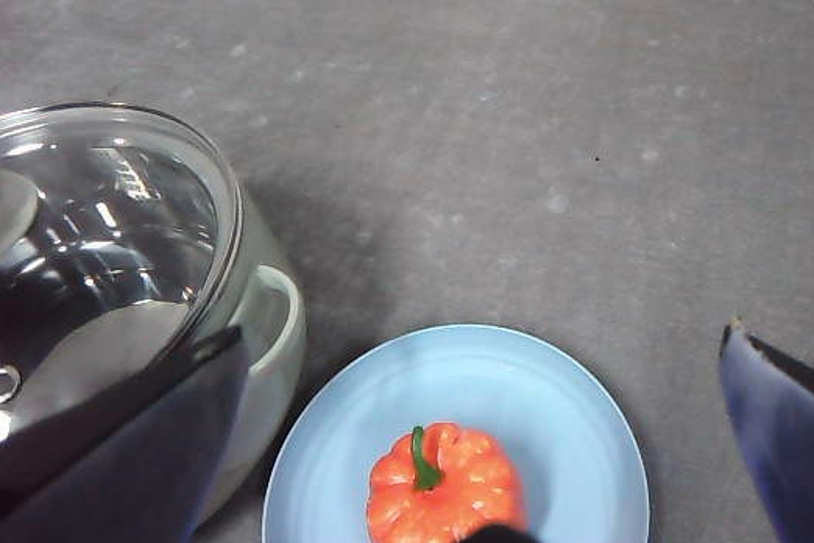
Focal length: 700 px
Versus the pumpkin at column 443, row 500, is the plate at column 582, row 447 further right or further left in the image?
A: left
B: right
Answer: B
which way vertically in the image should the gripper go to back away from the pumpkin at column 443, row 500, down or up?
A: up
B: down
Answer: A
